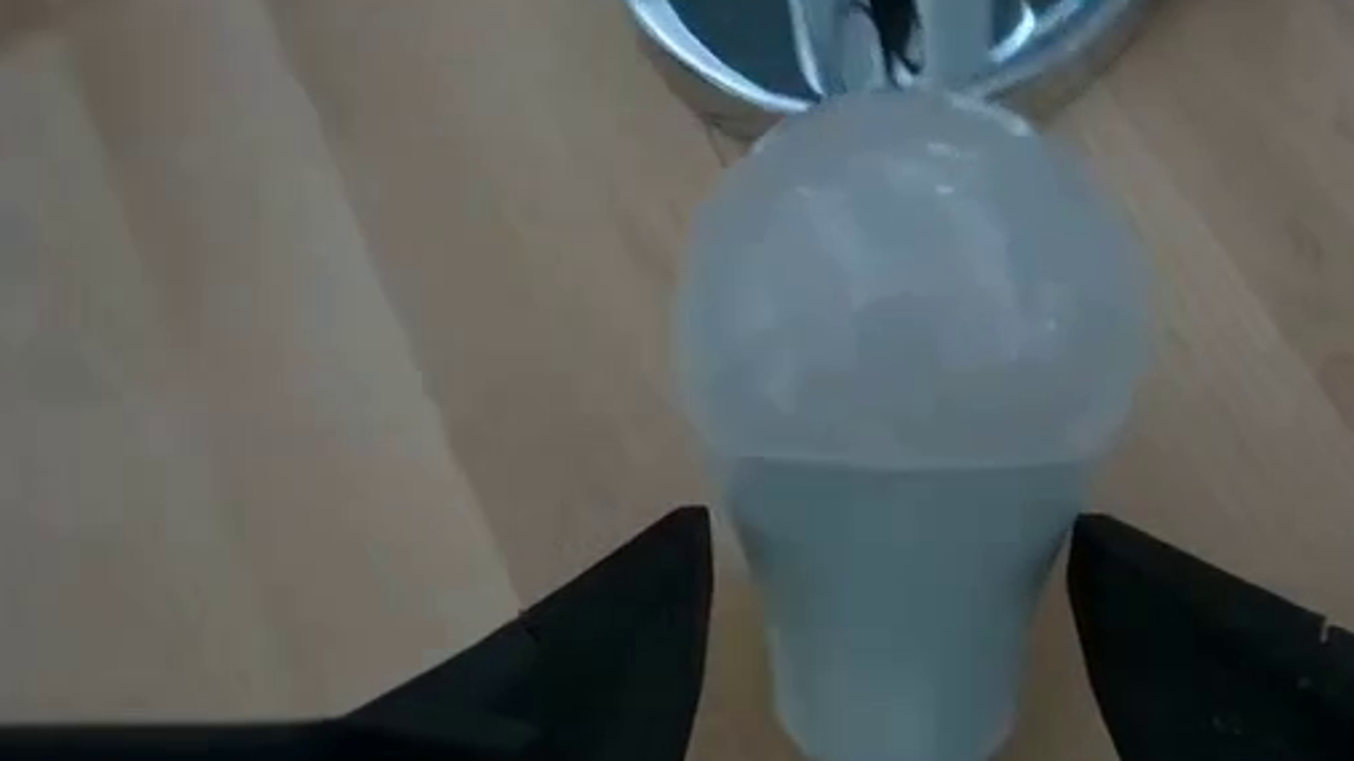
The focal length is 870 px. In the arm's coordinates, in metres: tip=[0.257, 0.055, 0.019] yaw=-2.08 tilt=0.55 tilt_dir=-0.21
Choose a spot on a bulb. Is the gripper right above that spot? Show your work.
Bulb: at (909, 303)
Where the gripper would land: (893, 533)
Gap right in the picture ≈ 0.003 m
Gap up in the picture ≈ 0.025 m
Picture right, in the arm's axes = (cos(yaw), sin(yaw)) = (cos(-2.08), sin(-2.08)) = (-0.487, -0.873)
Picture up, in the arm's axes = (-sin(yaw), cos(yaw)) = (0.873, -0.487)
Move = gap right · picture right + gap up · picture up = 0.003 · (-0.487, -0.873) + 0.025 · (0.873, -0.487) = (0.020, -0.015) m
Goal = tip + move = (0.257, 0.055) + (0.020, -0.015) = (0.277, 0.040) m
Length of the move = √(0.020² + (-0.015)²) = 0.025 m
Lined up (within 0.02 m)? 0.025 ≥ 0.02, so no
